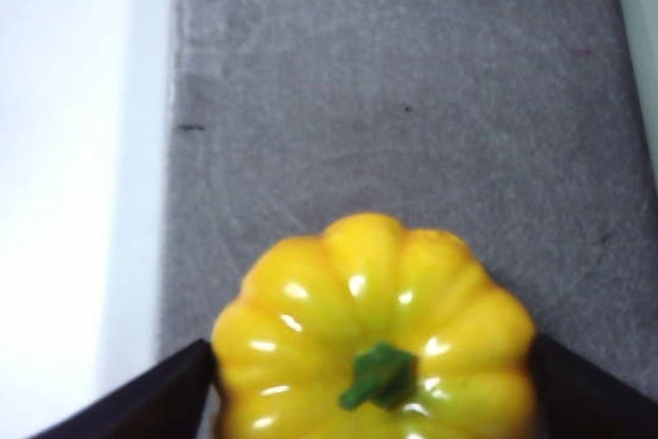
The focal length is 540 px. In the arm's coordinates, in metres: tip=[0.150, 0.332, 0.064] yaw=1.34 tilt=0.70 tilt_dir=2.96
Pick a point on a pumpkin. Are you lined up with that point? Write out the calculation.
Pumpkin: at (376, 410)
Spot straight below the gripper: (375, 356)
Offset right in the image ≈ 0.001 m
Offset up in the image ≈ -0.011 m
Image right, in the arm's axes = (cos(yaw), sin(yaw)) = (cos(1.34), sin(1.34)) = (0.229, 0.973)
Image up, in the arm's axes = (-sin(yaw), cos(yaw)) = (-0.973, 0.229)
Move = offset right * image right + offset up * image up = 0.001 * (0.229, 0.973) + (-0.011) * (-0.973, 0.229) = (0.011, -0.002) m
Goal = tip + move = (0.150, 0.332) + (0.011, -0.002) = (0.161, 0.330) m
Length of the move = sqrt(0.011^2 + (-0.002)^2) = 0.011 m
Lined up (within 0.02 m)? 0.011 < 0.02, so yes
